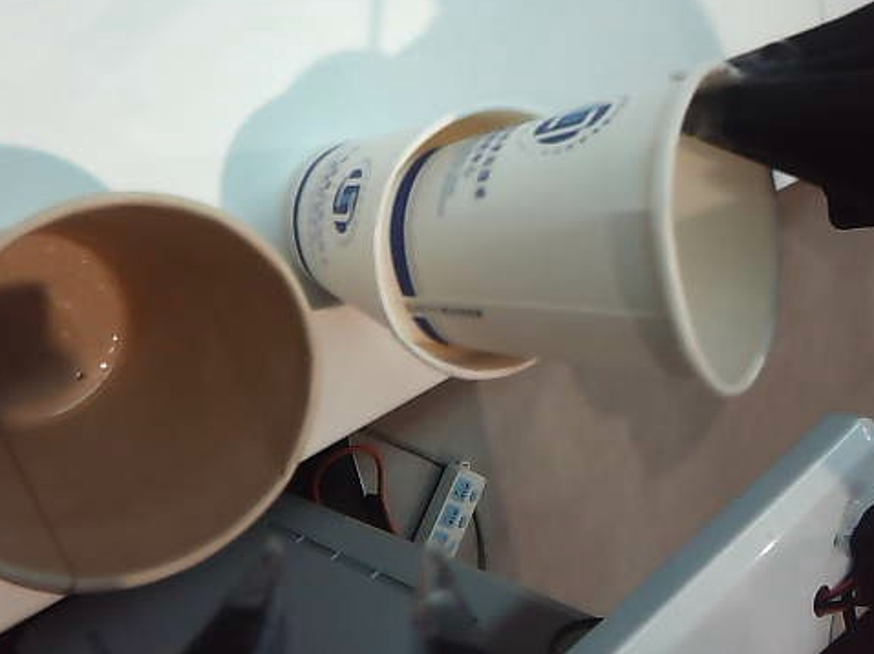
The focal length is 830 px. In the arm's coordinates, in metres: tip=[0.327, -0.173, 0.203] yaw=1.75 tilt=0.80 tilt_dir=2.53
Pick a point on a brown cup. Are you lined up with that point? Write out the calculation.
Brown cup: at (108, 395)
Where the gripper would land if lowered vertically: (35, 391)
Error right in the image ≈ 0.019 m
Error up in the image ≈ -0.002 m
Image right, in the arm's axes = (cos(yaw), sin(yaw)) = (cos(1.75), sin(1.75)) = (-0.178, 0.984)
Image up, in the arm's axes = (-sin(yaw), cos(yaw)) = (-0.984, -0.178)
Move = error right · image right + error up · image up = 0.019 · (-0.178, 0.984) + (-0.002) · (-0.984, -0.178) = (-0.001, 0.019) m
Target = tip + move = (0.327, -0.173) + (-0.001, 0.019) = (0.326, -0.154) m
Distance to move = √((-0.001)² + 0.019²) = 0.019 m
Lined up (within 0.02 m)? 0.019 < 0.02, so yes
